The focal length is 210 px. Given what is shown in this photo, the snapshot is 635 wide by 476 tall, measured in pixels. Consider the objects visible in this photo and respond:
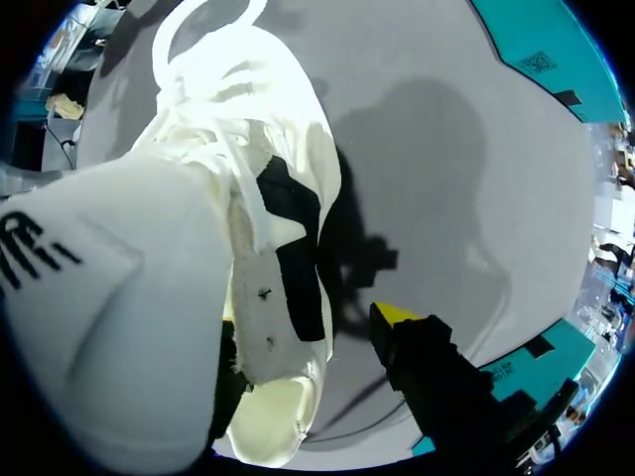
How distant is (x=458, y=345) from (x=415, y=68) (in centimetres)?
28.4

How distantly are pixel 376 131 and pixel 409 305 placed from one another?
14.7 centimetres

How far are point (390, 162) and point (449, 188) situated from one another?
0.181 feet

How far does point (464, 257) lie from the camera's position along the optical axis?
15.5 cm

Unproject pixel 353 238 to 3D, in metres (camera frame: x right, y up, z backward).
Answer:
(0.024, -0.008, -0.155)

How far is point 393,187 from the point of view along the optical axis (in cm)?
14.7

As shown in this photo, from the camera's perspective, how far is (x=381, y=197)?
0.15 m

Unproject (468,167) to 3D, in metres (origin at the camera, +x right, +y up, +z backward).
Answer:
(0.123, 0.051, -0.140)

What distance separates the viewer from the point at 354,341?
175mm

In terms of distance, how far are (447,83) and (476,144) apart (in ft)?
0.19

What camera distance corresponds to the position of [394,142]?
14.0 cm

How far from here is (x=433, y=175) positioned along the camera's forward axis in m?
0.14

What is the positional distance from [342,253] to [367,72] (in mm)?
144

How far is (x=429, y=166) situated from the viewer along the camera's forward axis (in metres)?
0.14

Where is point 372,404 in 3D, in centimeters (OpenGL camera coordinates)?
(6.7, -23.2, -19.9)

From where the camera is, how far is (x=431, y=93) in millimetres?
129

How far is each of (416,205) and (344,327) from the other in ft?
0.39

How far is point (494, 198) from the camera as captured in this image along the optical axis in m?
0.14
